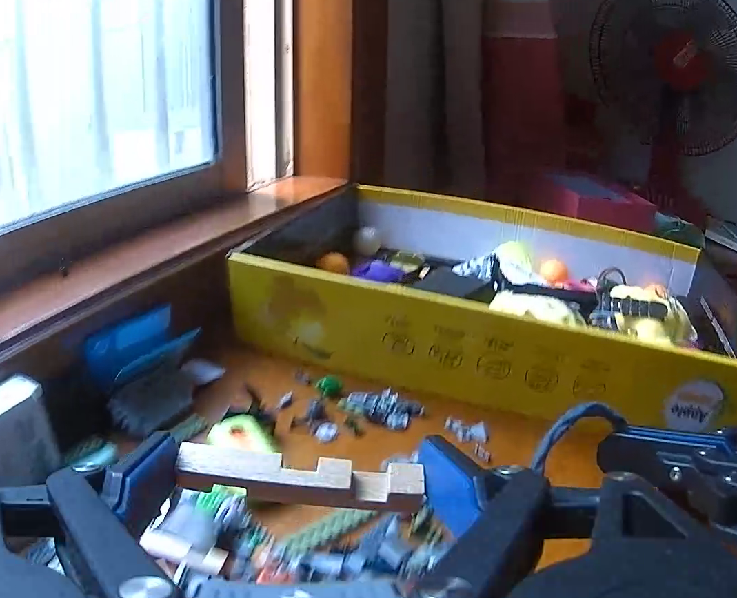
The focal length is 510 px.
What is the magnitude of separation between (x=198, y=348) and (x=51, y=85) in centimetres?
30.4

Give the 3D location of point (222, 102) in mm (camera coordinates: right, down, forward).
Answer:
(-176, -247, 589)

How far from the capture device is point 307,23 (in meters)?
0.670

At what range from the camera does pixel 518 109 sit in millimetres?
996

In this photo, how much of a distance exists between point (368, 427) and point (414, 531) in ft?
0.367

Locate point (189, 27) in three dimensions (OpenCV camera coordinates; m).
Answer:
(-0.204, -0.331, 0.530)

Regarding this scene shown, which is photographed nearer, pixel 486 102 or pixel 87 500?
pixel 87 500

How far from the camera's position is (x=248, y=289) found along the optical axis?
1.504 feet

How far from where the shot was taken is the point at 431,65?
972 mm

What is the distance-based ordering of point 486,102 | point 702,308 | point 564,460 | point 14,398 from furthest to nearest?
1. point 486,102
2. point 702,308
3. point 564,460
4. point 14,398

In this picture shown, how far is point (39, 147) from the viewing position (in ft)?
1.314

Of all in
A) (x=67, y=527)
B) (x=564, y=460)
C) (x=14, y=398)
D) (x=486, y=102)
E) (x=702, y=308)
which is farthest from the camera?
(x=486, y=102)

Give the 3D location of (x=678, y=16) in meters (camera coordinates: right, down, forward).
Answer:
(0.747, -0.650, 0.899)

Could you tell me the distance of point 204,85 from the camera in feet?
1.880

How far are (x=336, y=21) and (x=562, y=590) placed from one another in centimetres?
74.1

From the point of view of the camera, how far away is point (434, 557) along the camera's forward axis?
274mm

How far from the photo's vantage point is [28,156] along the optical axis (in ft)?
1.286

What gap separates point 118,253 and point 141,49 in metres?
0.241

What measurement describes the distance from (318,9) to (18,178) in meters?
0.479

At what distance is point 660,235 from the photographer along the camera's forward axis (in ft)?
3.030

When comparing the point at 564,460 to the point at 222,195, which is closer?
the point at 564,460

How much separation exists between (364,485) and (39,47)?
482mm
